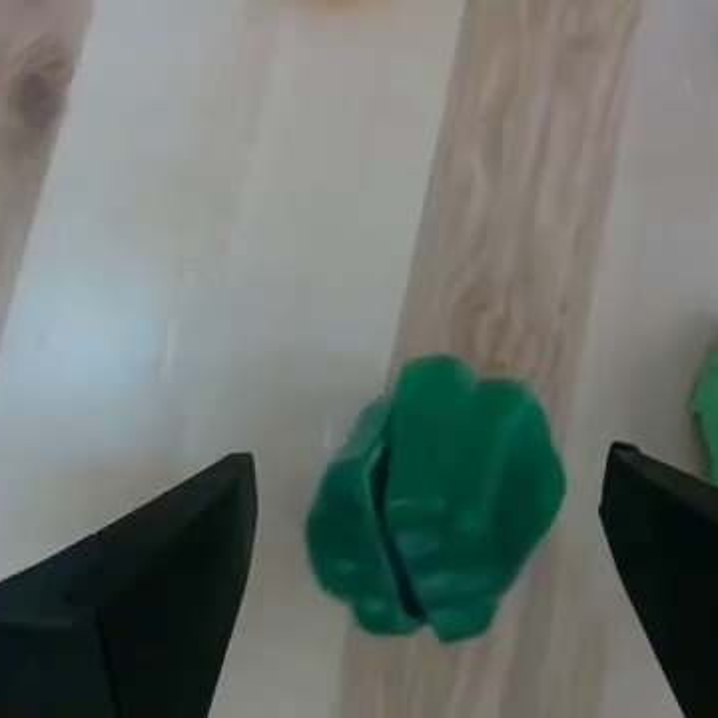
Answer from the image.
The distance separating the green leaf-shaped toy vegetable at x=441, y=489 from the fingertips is 0.4 centimetres.
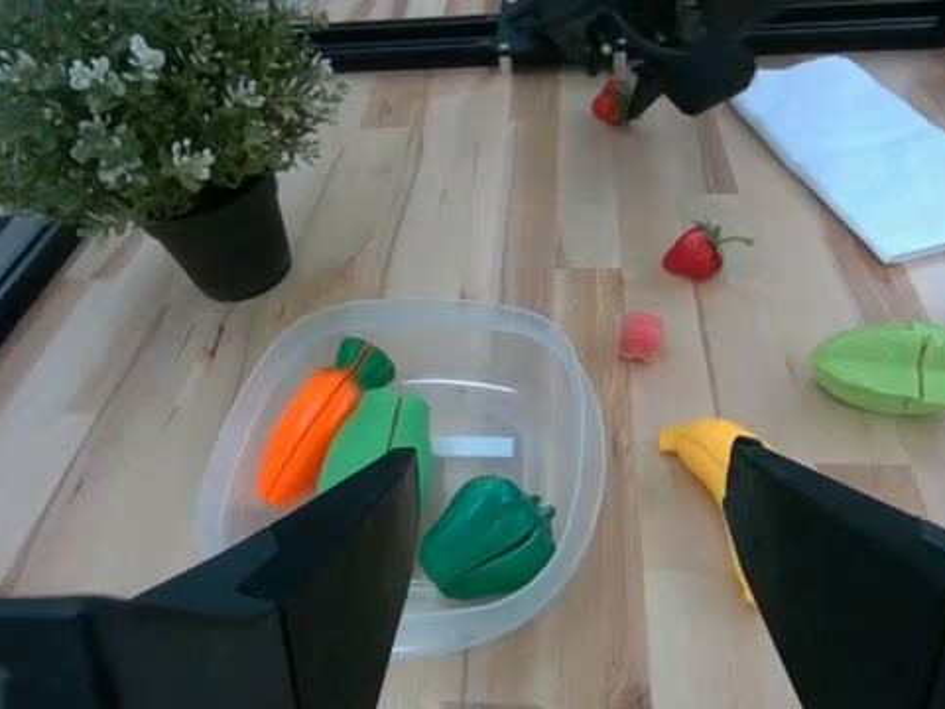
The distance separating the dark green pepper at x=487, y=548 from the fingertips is 15.7 centimetres.
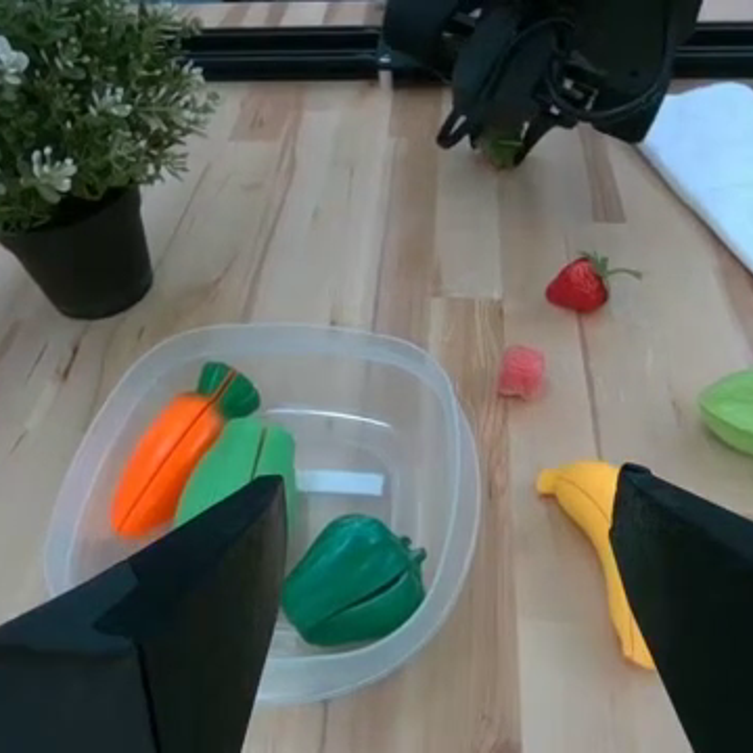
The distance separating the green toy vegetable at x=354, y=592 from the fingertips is 15.8 centimetres.
